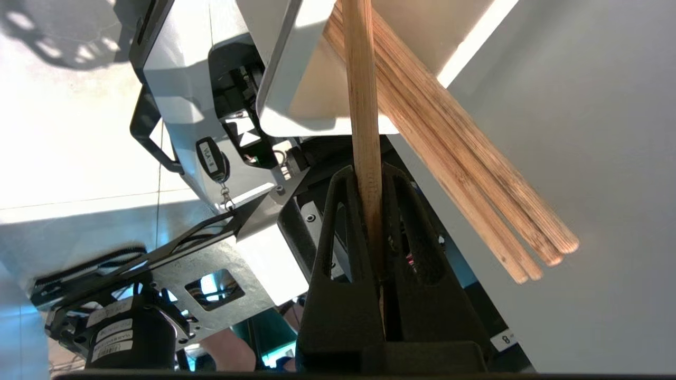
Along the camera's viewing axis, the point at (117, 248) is 109.3 cm out.
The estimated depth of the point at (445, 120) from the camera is 13.4 cm.
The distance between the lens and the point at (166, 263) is 37.7 cm.
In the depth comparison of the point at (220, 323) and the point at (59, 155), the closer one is the point at (220, 323).
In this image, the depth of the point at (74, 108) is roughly 66.6 cm.
